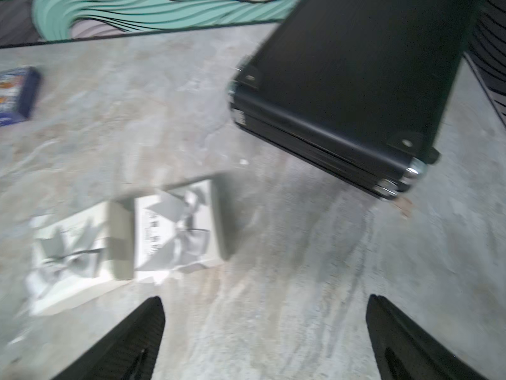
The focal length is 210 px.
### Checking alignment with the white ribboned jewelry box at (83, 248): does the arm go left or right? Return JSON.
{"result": "left"}

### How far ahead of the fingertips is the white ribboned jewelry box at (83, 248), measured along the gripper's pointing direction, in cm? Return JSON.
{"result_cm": 8.1}

